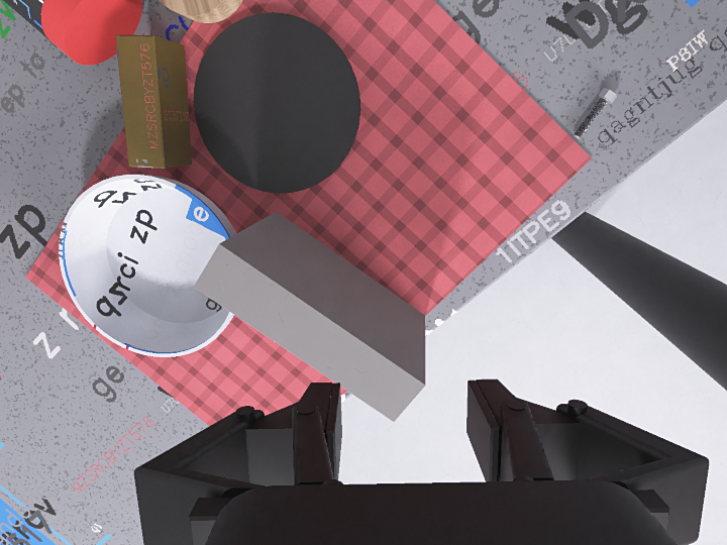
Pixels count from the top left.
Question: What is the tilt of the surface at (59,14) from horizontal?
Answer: About 11 deg

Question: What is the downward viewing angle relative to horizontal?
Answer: About 72 deg

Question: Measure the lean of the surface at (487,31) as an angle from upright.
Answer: About 90 deg

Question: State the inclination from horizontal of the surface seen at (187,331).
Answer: About 65 deg

